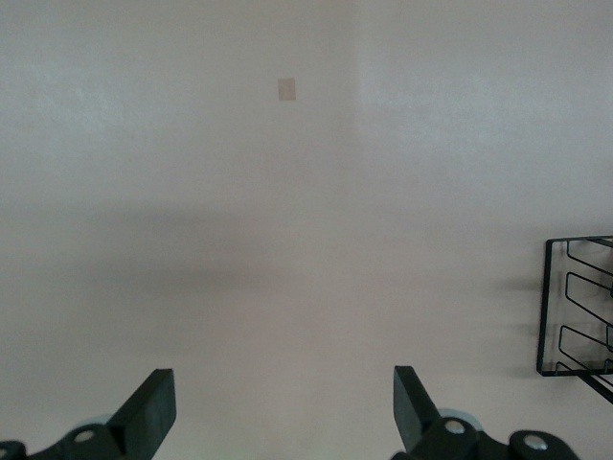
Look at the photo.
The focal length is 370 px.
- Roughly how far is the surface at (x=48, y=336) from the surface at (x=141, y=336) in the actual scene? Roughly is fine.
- Roughly 16cm.
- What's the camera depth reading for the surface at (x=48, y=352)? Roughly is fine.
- Roughly 61cm.
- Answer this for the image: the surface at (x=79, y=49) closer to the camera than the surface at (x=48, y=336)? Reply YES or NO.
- YES.
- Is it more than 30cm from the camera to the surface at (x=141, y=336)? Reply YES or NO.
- YES.
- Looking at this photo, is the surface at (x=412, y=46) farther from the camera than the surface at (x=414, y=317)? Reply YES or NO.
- NO.
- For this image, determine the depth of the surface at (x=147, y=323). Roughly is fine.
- Roughly 60cm.
